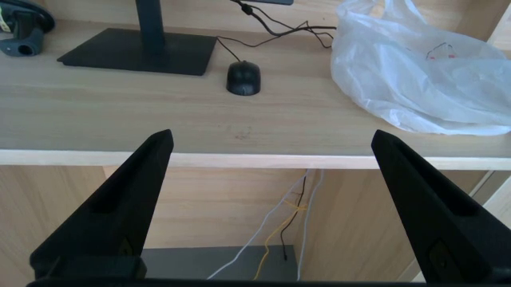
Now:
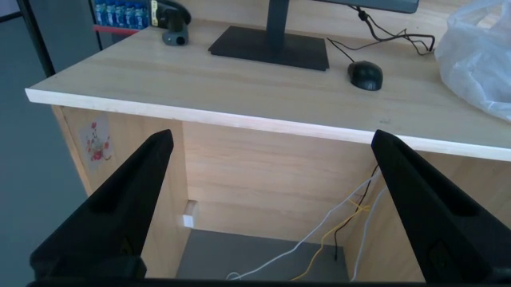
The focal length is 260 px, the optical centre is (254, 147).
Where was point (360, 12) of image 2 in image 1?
[242, 5]
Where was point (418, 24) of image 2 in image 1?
[323, 14]
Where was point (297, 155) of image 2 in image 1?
hidden
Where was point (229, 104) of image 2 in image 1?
[30, 136]
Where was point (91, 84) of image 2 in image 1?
out of view
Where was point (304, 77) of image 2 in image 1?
[170, 86]
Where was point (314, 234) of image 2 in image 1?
[257, 237]
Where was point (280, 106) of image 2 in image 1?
[107, 130]
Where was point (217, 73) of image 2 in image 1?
[53, 91]
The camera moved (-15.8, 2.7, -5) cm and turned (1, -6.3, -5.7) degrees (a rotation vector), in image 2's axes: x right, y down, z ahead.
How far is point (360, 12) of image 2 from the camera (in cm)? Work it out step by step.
In image 1: (242, 5)
Lens distortion: small
Without the rotation = (242, 5) rotated by (-1, 6.3, 5.7) degrees = (284, 11)
Disparity in x = 284 - 360 = -76 px
Pixels from centre = 284 - 254 = 30 px
Depth = (focal length × move right - pixels from centre × move ahead) / disparity = (260 × (-15.8) - 30 × (-5)) / (-76) = (-4108 - (-150)) / (-76) = -3958 / (-76) = 52.1 cm
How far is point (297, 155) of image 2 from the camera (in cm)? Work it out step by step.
In image 1: hidden, so can't triangulate
Estimated depth ≈ 91.4 cm
